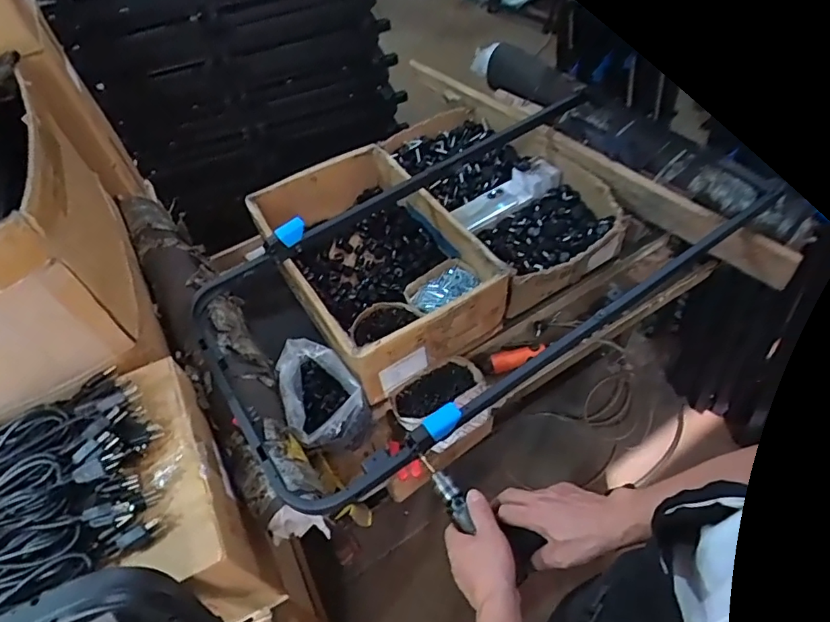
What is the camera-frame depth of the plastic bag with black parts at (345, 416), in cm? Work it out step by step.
Edges: (309, 339), (309, 448)
True span parallel to the image plane ≈ 19.7 cm
Apparent span = 448 − 339 = 109 px
Focal length ≈ 530 px
Distance from the camera = focal length × true span / apparent span = 530 × 19.7 / 109 = 95.8 cm
